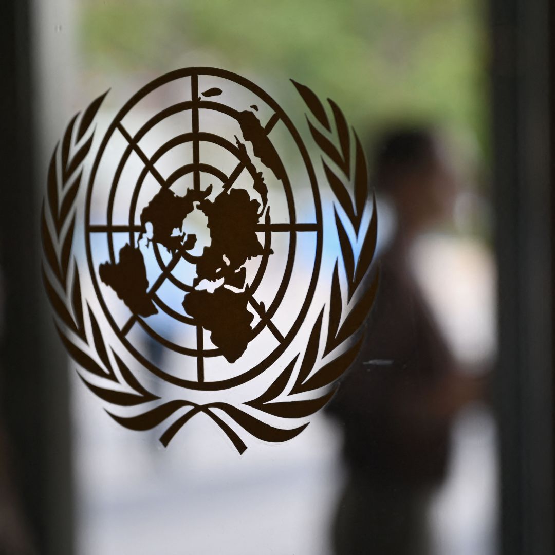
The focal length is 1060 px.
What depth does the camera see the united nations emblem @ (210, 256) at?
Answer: roughly 69.0 cm
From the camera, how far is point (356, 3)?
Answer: roughly 69.3 cm
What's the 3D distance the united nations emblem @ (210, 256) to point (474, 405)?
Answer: roughly 19.8 cm
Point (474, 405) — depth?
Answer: roughly 69.8 cm
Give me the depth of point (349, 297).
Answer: roughly 67.8 cm
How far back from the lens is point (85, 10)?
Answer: roughly 73.2 cm
